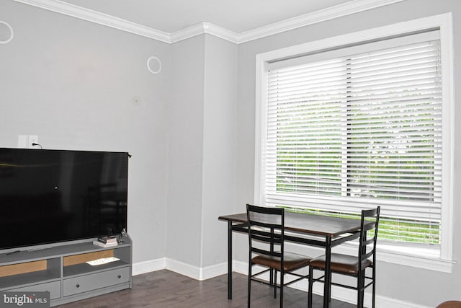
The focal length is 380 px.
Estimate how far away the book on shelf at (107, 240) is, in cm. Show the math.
Edge pixels: (97, 240), (116, 239)
Physical size ≈ 19.6 cm
Size in the image = sqrt((116 - 97)^2 + (240 - 239)^2) = 19 px
Distance = focal length * physical size / size in the image = 380 * 19.6 / 19 = 392.0 cm
